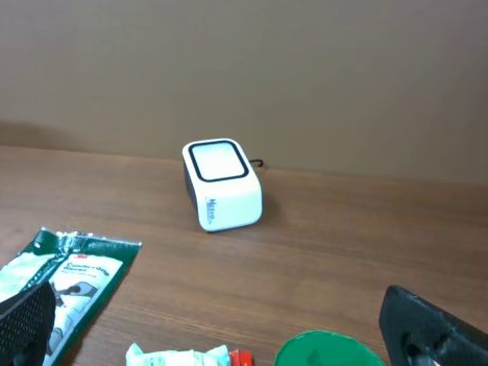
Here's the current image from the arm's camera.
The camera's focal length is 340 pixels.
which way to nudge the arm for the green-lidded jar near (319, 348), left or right right
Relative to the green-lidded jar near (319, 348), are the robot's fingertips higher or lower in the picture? higher
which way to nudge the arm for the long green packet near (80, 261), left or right left
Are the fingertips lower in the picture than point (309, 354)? no
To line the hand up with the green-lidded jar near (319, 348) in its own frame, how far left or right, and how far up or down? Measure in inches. right 2.3 inches, then down 3.9 inches
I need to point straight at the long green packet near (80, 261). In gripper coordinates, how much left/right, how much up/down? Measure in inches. left 6.1 inches, then down 6.7 inches
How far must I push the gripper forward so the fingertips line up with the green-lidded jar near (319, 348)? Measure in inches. 2.6 inches
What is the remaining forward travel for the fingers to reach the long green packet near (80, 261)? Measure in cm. 23.1 centimetres
